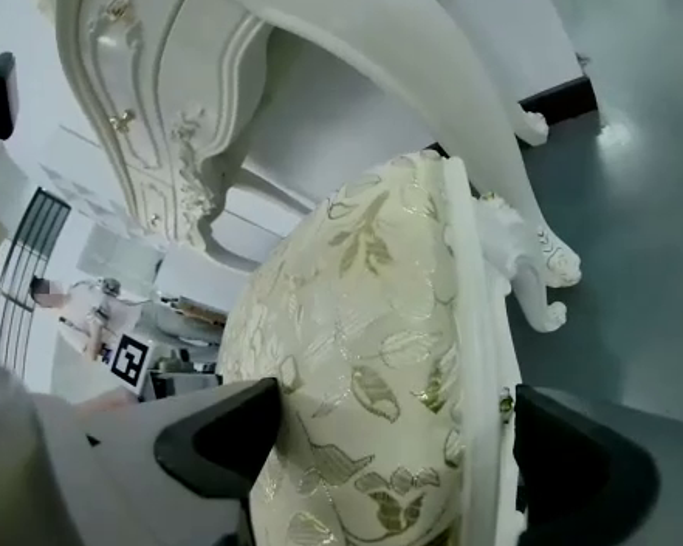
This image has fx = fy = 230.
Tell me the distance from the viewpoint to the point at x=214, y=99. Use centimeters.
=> The camera is 18.2 cm from the point at x=214, y=99.
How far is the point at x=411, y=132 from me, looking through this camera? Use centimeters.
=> Estimated at 61.3 cm.
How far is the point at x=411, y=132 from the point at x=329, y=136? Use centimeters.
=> Around 26.6 cm.
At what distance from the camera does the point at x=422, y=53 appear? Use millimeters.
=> 110 mm or so.
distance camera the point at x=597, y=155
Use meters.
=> Roughly 0.284 m.
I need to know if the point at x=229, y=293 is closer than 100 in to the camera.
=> yes
